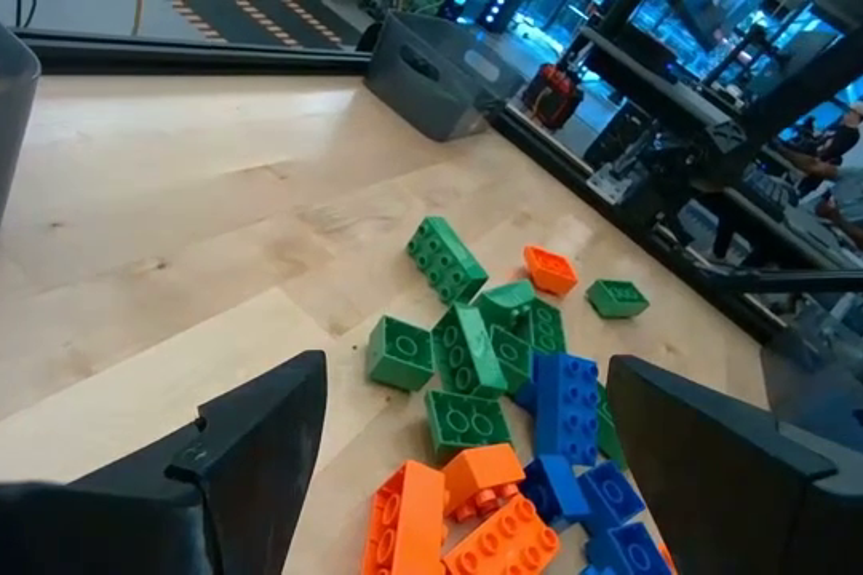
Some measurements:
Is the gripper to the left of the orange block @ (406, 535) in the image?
No
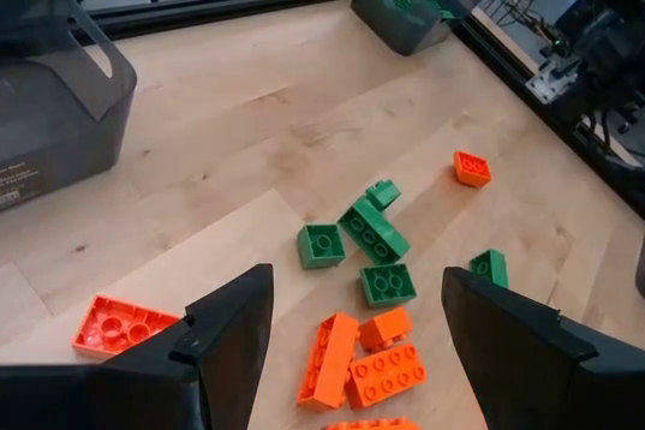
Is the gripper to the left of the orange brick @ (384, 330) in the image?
Yes
